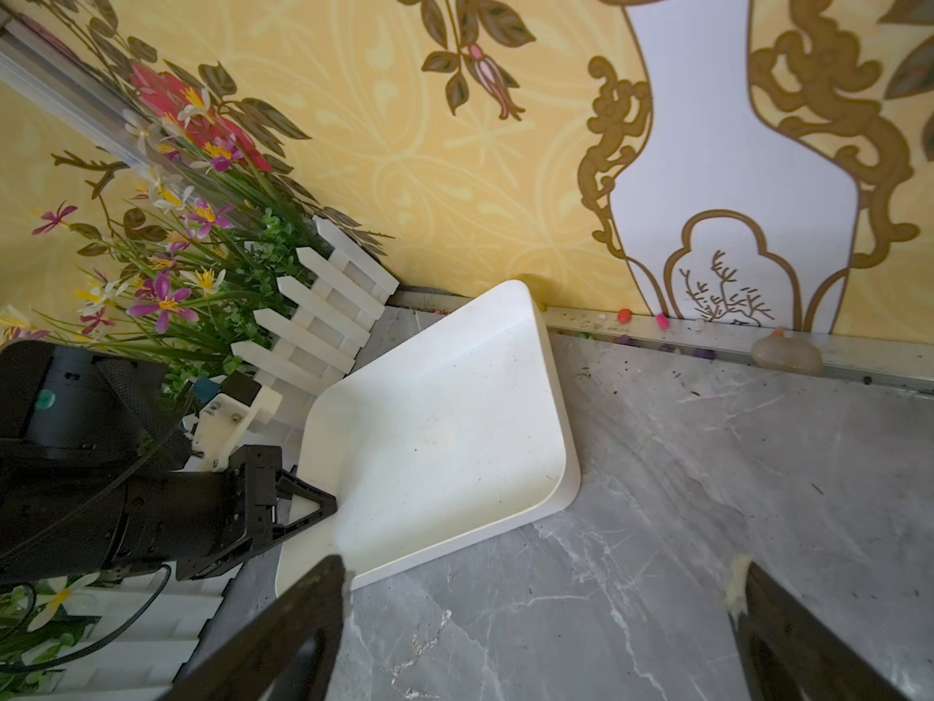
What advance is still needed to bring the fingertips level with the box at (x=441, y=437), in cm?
22.5
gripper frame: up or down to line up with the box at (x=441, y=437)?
down
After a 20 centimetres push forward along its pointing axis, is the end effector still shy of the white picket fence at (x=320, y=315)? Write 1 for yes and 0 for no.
1
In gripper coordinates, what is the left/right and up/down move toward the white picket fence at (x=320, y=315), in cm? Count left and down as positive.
[23.6, 7.7]
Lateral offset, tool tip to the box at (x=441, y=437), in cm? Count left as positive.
8.0
